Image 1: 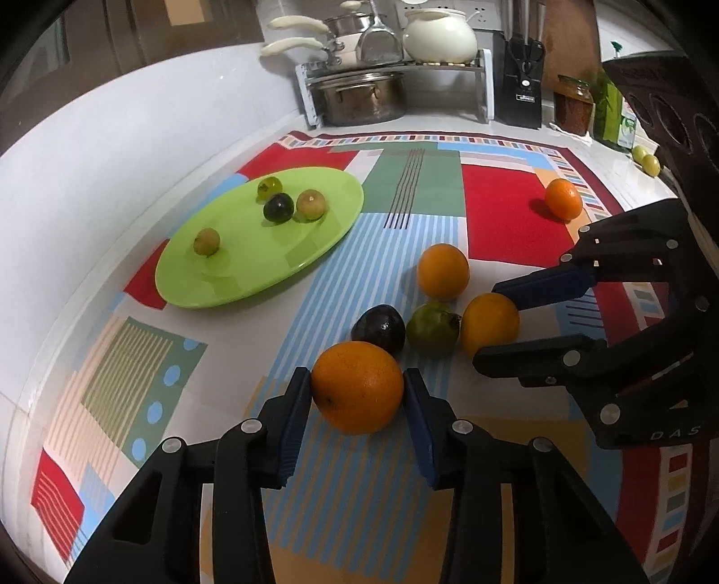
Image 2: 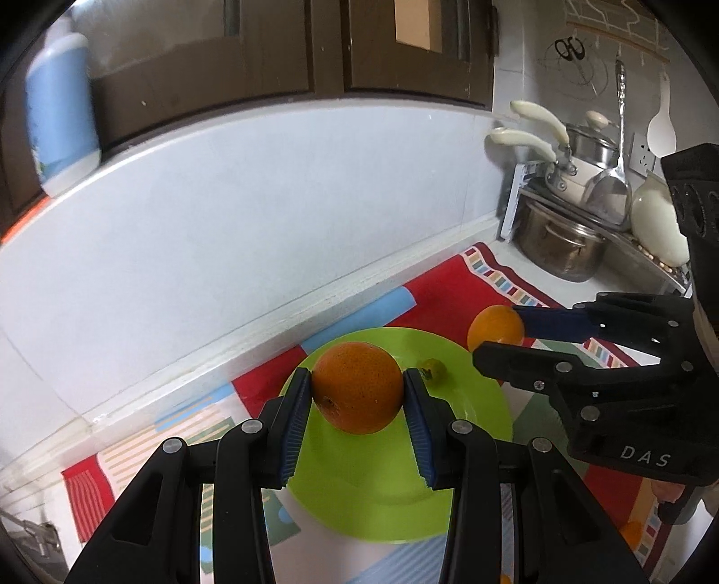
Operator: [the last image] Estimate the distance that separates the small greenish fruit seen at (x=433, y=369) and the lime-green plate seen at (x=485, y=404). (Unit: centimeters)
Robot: 6.5 cm
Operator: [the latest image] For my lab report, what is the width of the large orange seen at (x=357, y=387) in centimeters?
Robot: 3.6 cm
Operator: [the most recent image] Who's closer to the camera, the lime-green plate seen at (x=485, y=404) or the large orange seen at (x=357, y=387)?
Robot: The large orange
